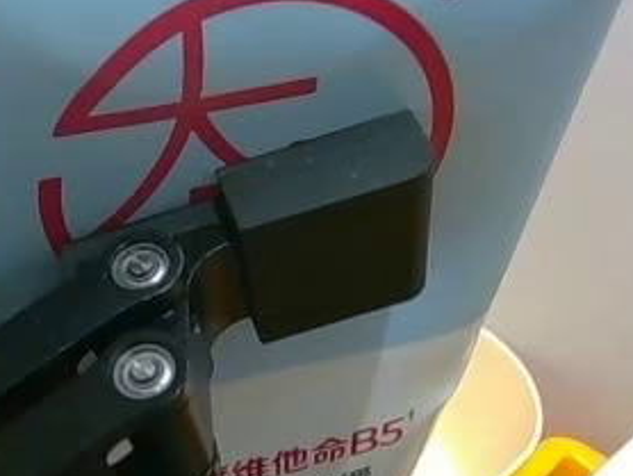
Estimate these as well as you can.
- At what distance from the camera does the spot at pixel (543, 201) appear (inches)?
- Approx. 14.9 in
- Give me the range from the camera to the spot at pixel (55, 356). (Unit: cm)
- Approx. 7.0 cm
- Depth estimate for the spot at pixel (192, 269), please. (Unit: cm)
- Approx. 7.5 cm
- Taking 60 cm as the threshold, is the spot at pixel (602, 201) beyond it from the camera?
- No
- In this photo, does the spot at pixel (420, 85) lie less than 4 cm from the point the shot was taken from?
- No
